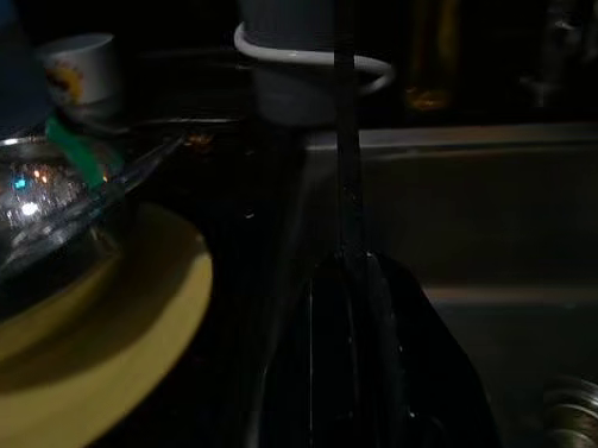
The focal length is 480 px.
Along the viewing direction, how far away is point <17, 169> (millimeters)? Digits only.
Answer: 297
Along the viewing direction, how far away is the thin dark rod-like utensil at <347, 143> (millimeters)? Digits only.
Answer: 114
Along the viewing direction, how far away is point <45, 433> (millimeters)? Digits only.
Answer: 210
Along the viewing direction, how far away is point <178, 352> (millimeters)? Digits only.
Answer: 231
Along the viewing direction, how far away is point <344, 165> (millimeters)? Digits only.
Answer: 113
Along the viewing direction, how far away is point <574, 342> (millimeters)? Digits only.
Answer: 488
